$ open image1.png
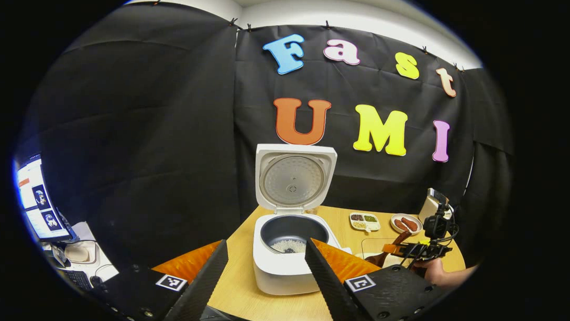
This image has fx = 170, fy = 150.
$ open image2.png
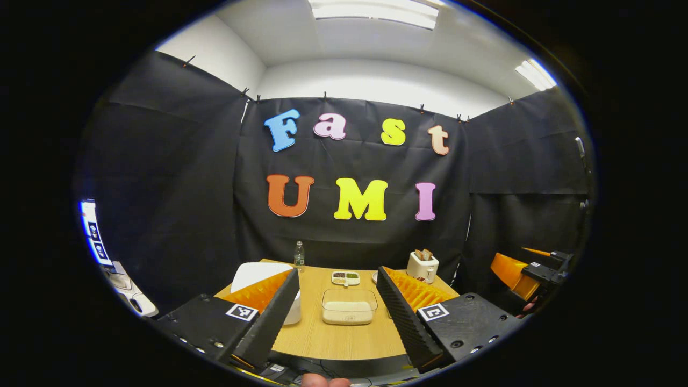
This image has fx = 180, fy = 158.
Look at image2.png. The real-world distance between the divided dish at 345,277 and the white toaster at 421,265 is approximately 0.384 metres.
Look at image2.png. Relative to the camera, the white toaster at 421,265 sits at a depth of 0.690 metres.
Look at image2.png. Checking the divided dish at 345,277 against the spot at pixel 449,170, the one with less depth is the divided dish at 345,277.
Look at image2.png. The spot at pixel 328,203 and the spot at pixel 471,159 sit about 1.149 metres from each other.
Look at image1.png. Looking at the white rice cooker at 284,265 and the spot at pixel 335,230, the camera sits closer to the white rice cooker at 284,265.
